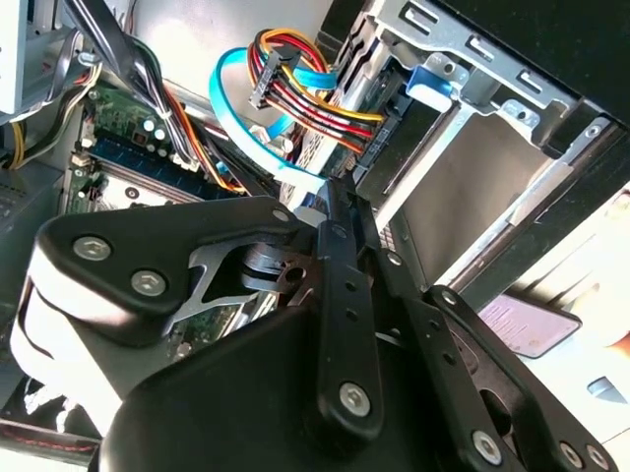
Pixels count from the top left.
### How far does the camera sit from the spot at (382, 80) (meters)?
Roughly 0.154 m.

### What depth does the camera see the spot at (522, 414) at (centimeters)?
Roughly 8.8 cm.

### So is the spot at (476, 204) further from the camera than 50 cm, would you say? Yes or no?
No.

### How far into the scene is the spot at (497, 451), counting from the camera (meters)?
Roughly 0.066 m.

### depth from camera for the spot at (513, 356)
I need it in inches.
Roughly 4.0 in.

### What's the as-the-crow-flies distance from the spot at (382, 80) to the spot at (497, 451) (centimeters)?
Roughly 13.2 cm.

